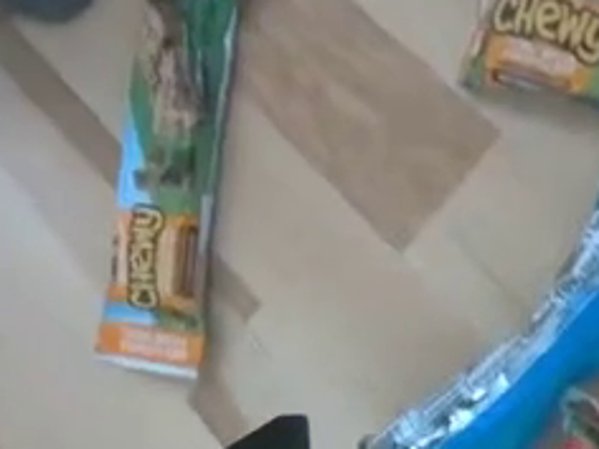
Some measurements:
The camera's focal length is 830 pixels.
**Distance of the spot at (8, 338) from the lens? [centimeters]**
Roughly 33.0 centimeters from the viewpoint.

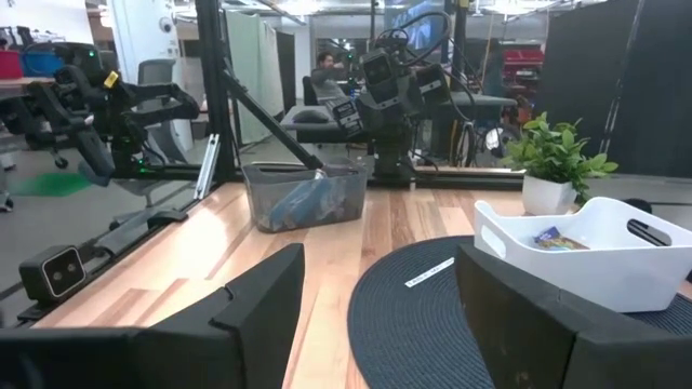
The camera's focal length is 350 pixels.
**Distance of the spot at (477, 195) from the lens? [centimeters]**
Roughly 71.4 centimeters from the viewpoint.

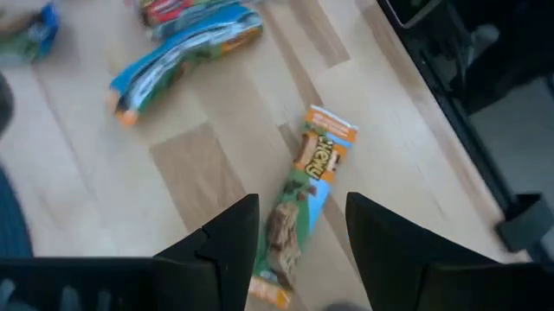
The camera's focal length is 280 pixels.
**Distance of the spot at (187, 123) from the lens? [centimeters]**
Roughly 20.3 centimeters from the viewpoint.

